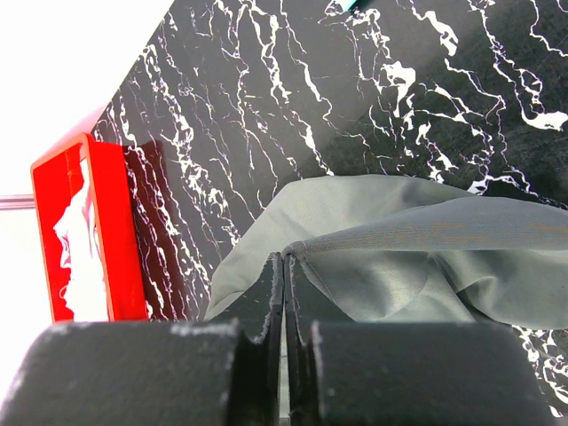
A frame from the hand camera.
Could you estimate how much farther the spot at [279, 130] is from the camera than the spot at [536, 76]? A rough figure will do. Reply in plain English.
17 cm.

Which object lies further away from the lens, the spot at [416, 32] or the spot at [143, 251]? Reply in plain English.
The more distant is the spot at [143, 251].

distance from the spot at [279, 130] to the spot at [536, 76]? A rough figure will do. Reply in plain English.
Straight line: 28 cm.

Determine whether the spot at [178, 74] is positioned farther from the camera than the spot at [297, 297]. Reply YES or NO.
YES.

